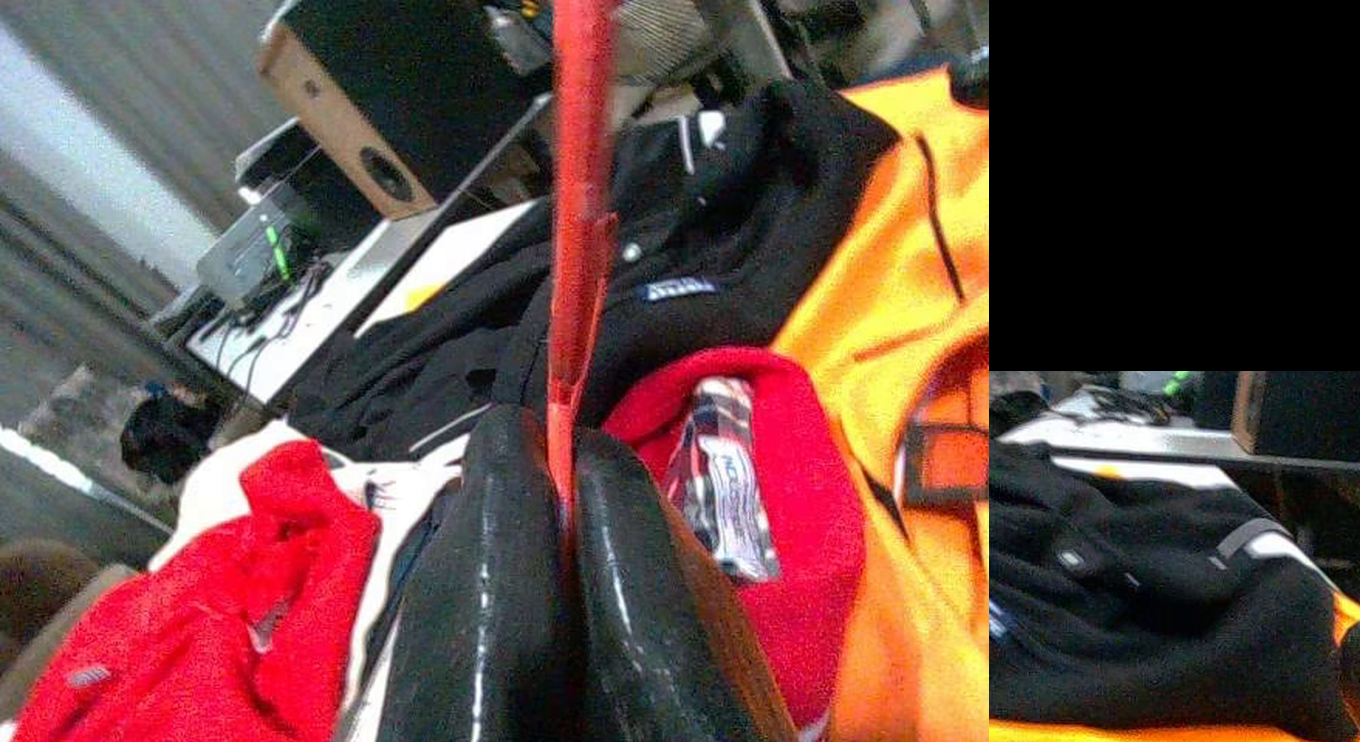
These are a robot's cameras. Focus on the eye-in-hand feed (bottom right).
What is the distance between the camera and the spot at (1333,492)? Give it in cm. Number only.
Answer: 104.2
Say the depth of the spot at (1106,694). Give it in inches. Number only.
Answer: 7.8
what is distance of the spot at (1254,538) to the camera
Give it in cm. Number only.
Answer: 29.4
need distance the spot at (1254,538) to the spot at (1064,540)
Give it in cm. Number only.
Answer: 10.1
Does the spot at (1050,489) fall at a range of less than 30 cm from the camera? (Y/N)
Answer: N
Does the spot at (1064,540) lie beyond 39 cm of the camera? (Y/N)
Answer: N
